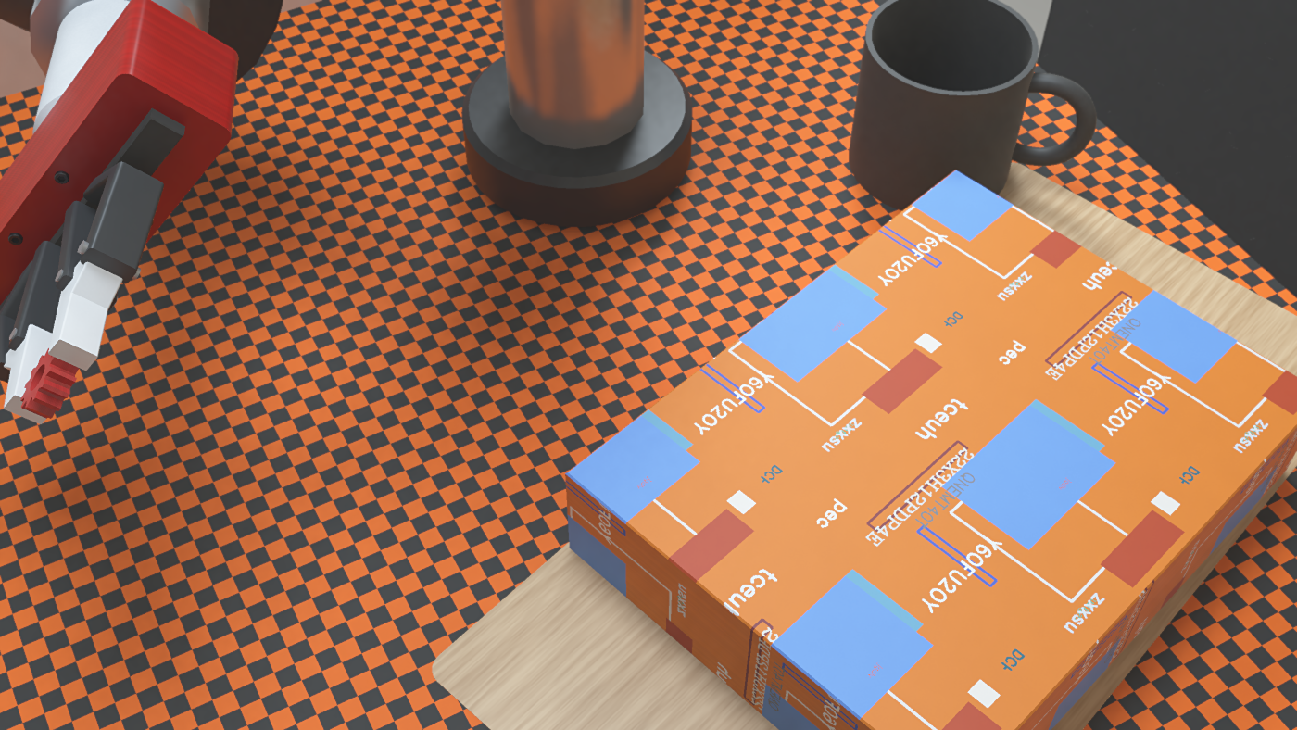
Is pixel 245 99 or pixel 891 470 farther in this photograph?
pixel 245 99

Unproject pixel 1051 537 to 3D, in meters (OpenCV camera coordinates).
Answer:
(0.160, 0.068, 0.613)

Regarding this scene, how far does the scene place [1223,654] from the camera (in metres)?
0.644

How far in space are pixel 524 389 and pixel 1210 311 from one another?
1.121ft

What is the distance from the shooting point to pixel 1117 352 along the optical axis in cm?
67.6

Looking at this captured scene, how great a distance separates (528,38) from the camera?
2.453ft

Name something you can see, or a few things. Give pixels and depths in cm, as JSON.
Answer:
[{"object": "mug", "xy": [950, 125], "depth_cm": 76.4}]

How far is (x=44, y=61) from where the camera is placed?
656 mm

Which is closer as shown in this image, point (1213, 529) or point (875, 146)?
point (1213, 529)

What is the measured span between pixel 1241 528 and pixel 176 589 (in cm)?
46.5

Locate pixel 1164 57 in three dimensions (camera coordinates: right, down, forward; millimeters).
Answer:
(402, -239, 1205)

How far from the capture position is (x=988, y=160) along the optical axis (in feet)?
2.588

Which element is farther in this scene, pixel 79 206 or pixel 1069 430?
pixel 1069 430

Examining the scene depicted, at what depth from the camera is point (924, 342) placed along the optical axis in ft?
2.228

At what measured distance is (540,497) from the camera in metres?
0.693

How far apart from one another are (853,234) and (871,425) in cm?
18.0

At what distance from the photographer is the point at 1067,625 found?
0.587 meters

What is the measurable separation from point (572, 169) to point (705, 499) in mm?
228
